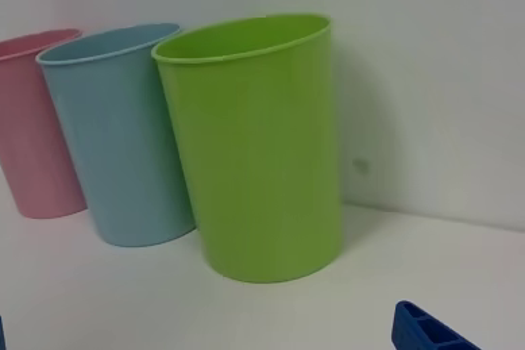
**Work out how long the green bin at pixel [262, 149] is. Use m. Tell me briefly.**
Around 0.270m long.

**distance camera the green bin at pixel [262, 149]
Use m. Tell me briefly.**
The camera is 0.447m from the green bin at pixel [262, 149].

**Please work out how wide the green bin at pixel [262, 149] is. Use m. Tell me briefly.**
Around 0.143m, I'd say.

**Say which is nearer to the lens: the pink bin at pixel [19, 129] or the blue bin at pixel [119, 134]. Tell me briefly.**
The blue bin, by the look of it.

